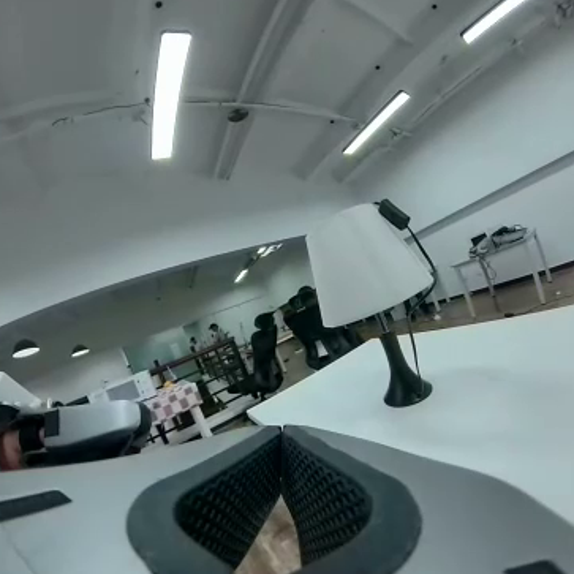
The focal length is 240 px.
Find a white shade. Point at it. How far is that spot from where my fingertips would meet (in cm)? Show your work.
Where the fingertips would meet: pixel (268, 423), depth ≈ 10.7 cm
White shade: pixel (366, 271), depth ≈ 35.4 cm
Ahead = object depth - fingertip depth = 35.4 - 10.7 = 24.7 cm
Right of the fingertips ≈ 13.3 cm
Down from the fingertips ≈ -11.4 cm
Straight-line distance = √(ahead² + right² + down²) = √(24.7² + 13.3² + (-11.4)²) = 30.3 cm
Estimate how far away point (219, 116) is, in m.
2.421
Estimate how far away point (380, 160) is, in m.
3.957
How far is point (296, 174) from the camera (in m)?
4.140
